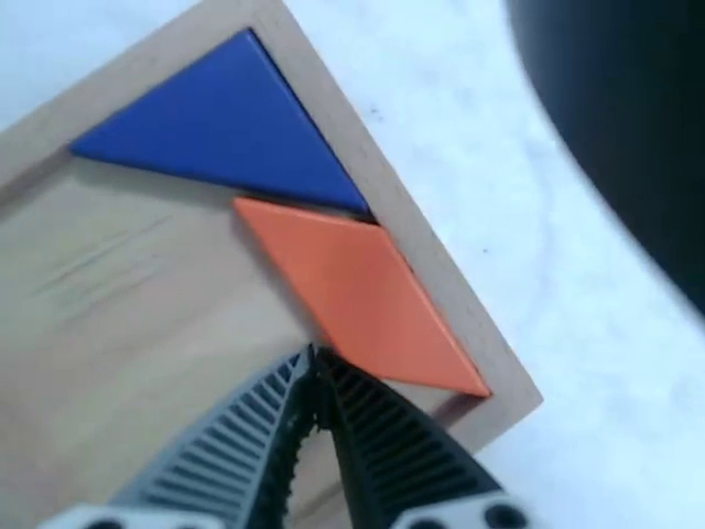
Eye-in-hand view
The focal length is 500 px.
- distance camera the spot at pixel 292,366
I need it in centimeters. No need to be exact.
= 11
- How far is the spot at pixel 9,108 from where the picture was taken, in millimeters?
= 116
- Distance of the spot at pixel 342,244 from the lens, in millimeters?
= 114
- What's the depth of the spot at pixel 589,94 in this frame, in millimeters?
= 124
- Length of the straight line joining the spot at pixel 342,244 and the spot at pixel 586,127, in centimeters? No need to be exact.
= 7
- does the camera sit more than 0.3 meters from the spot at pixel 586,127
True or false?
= False.
